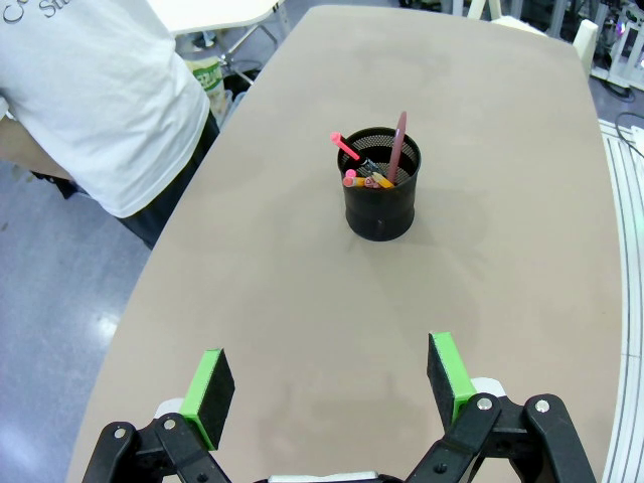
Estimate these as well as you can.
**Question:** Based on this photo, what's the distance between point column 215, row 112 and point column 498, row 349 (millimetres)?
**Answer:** 1699

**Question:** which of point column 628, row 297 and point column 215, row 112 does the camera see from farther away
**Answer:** point column 215, row 112

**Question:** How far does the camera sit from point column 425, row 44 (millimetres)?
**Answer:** 589

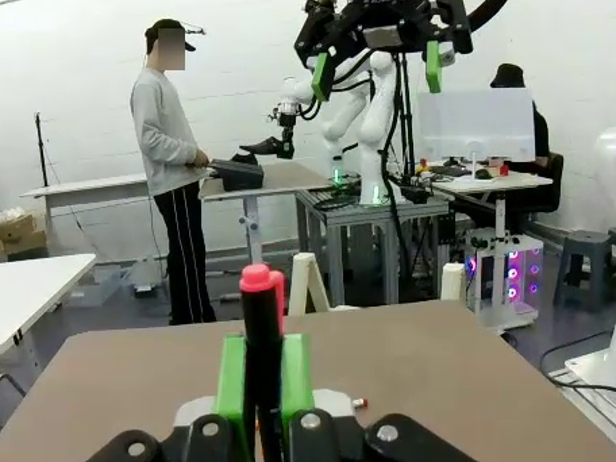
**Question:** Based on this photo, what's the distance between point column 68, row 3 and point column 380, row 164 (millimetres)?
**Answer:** 3009

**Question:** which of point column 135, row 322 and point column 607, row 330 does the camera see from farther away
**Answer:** point column 135, row 322

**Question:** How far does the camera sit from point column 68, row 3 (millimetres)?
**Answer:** 3397

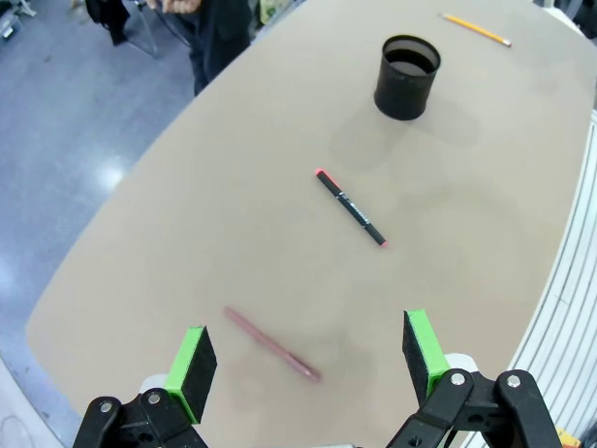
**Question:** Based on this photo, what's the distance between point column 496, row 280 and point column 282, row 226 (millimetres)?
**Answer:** 296

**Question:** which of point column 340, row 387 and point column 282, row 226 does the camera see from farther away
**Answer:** point column 282, row 226

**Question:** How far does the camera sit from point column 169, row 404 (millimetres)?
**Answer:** 90

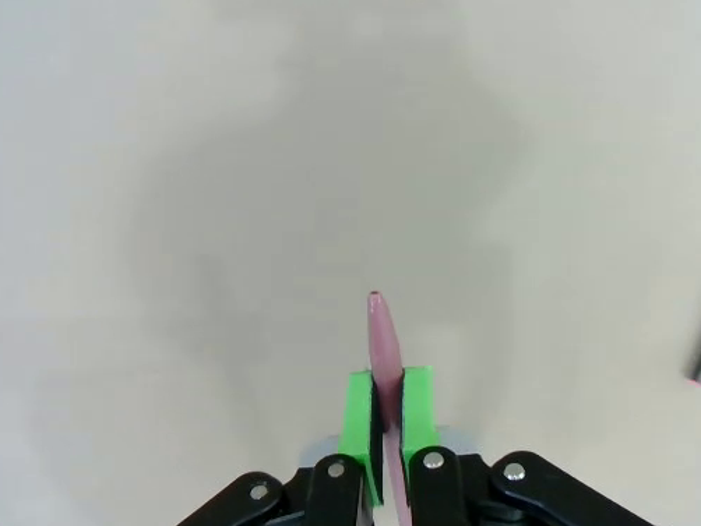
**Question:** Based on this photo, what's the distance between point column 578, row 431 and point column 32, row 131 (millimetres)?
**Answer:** 288

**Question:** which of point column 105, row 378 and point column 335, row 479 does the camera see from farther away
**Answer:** point column 105, row 378

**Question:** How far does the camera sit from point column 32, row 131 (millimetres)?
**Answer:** 170

